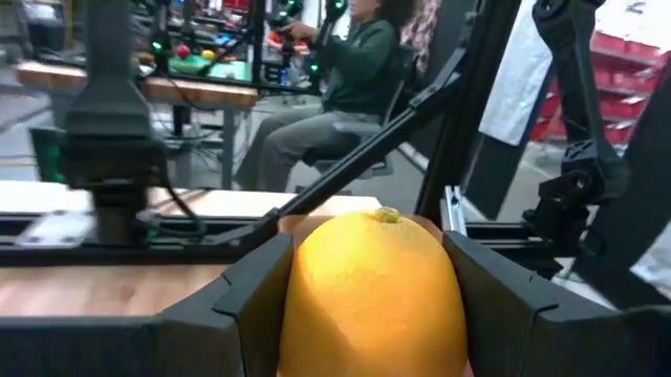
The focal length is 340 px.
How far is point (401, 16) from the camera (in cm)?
163.2
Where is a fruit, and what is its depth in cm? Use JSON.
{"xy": [373, 325], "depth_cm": 7.7}
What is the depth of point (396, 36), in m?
1.61
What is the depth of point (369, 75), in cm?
157.7
